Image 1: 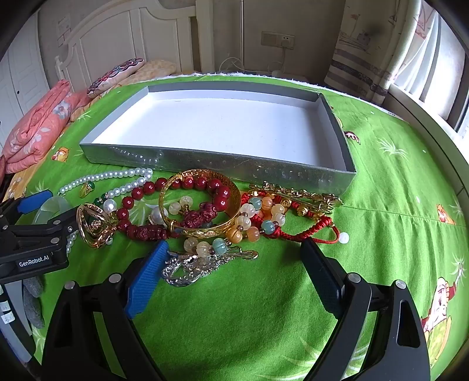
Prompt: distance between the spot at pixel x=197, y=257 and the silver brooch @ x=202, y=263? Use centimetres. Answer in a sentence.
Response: A string stretched from the spot at pixel x=197, y=257 to the silver brooch @ x=202, y=263 would measure 0.7 cm.

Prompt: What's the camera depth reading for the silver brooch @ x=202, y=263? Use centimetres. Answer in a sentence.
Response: Seen from the camera, the silver brooch @ x=202, y=263 lies at a depth of 9.8 cm.

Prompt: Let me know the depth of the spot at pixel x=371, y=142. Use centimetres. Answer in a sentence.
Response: The spot at pixel x=371, y=142 has a depth from the camera of 19.8 cm.

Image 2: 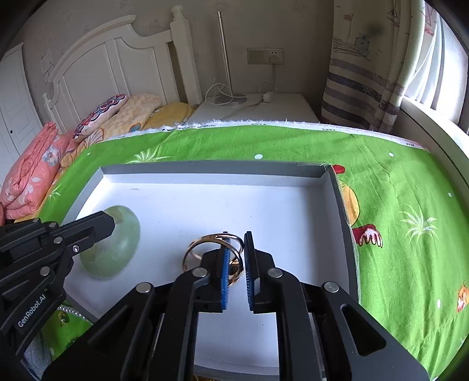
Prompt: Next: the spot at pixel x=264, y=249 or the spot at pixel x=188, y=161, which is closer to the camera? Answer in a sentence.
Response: Of the spot at pixel x=264, y=249 and the spot at pixel x=188, y=161, the lower depth value goes to the spot at pixel x=264, y=249.

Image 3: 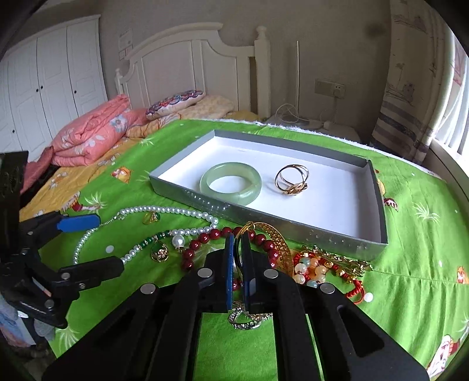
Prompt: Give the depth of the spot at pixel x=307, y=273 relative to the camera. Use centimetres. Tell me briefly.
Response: The depth of the spot at pixel x=307, y=273 is 13.7 cm.

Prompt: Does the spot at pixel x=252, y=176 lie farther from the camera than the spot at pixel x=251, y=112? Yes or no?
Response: no

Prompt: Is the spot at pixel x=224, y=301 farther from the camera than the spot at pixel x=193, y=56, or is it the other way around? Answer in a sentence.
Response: Out of the spot at pixel x=224, y=301 and the spot at pixel x=193, y=56, the one further from the camera is the spot at pixel x=193, y=56.

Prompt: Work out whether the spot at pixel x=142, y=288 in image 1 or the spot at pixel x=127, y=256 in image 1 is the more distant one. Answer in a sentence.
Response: Checking the spot at pixel x=142, y=288 in image 1 against the spot at pixel x=127, y=256 in image 1, the farther from the camera turns out to be the spot at pixel x=127, y=256 in image 1.

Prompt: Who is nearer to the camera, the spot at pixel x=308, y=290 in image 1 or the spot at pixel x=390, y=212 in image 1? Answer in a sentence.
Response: Of the spot at pixel x=308, y=290 in image 1 and the spot at pixel x=390, y=212 in image 1, the shallower in depth is the spot at pixel x=308, y=290 in image 1.

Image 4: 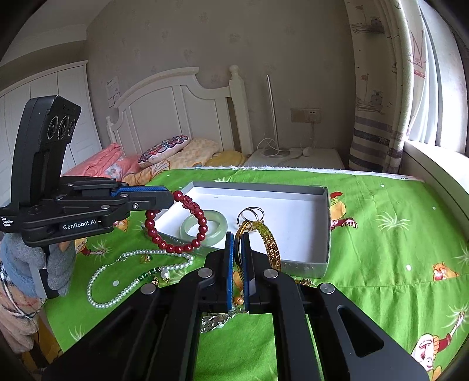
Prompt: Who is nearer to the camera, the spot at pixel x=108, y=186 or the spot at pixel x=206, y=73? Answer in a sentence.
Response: From the camera's viewpoint, the closer of the spot at pixel x=108, y=186 and the spot at pixel x=206, y=73 is the spot at pixel x=108, y=186.

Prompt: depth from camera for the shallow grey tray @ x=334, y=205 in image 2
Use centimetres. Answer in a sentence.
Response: The photo places the shallow grey tray @ x=334, y=205 in image 2 at a depth of 13.3 cm.

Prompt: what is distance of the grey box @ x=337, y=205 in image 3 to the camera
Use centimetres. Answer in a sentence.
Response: The range from the camera to the grey box @ x=337, y=205 in image 3 is 20.0 cm.

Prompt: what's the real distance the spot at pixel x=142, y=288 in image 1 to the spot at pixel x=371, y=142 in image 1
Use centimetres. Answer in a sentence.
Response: The real-world distance between the spot at pixel x=142, y=288 in image 1 and the spot at pixel x=371, y=142 in image 1 is approximately 29.7 cm.

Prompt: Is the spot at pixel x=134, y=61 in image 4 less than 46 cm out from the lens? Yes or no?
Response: no

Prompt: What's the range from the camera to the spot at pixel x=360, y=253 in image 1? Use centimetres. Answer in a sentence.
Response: Measured from the camera, the spot at pixel x=360, y=253 in image 1 is 11.0 cm away.

